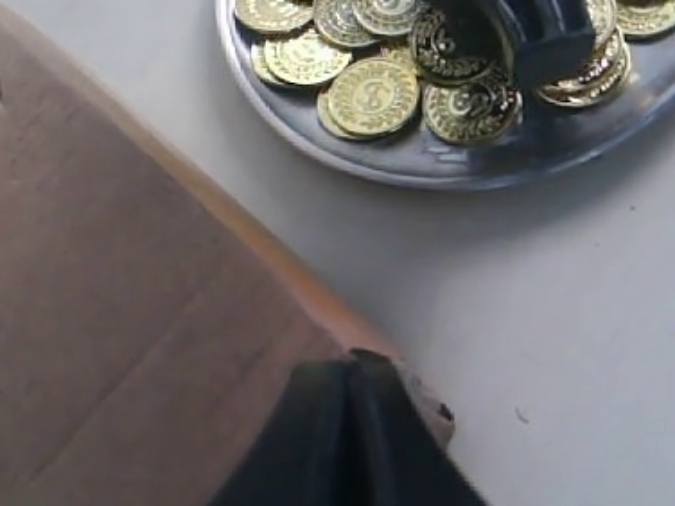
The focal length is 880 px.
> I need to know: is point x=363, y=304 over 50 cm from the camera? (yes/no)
no
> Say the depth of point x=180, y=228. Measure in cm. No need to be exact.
22
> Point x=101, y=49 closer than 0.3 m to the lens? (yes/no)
no
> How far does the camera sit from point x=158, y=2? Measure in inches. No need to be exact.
15
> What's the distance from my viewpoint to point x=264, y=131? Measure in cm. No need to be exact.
34
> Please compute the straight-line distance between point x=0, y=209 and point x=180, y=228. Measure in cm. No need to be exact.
5
